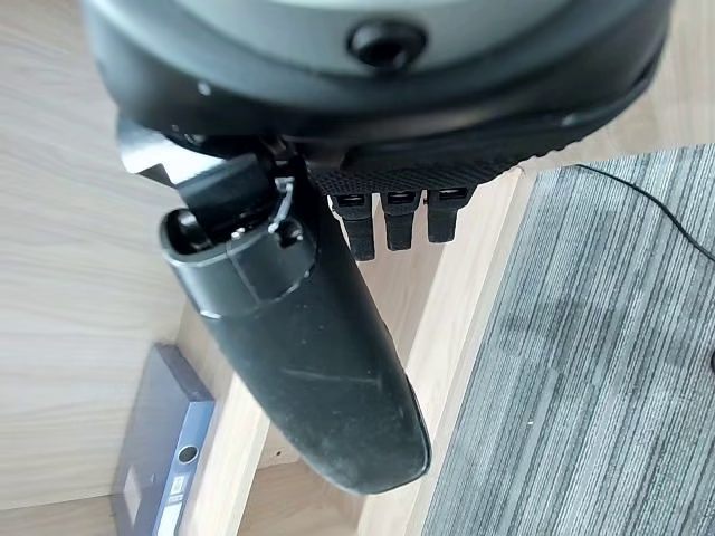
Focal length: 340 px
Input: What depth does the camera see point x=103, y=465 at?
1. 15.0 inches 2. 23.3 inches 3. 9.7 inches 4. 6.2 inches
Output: 2
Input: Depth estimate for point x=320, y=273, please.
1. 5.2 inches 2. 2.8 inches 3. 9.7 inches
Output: 2
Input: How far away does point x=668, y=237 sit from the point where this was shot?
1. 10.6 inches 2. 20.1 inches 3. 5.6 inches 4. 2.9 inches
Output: 2
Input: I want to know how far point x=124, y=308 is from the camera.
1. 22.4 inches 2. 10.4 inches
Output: 1
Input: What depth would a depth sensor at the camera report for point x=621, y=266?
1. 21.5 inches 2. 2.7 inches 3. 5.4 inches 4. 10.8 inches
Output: 1
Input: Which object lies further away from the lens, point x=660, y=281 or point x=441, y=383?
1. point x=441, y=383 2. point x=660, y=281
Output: 1
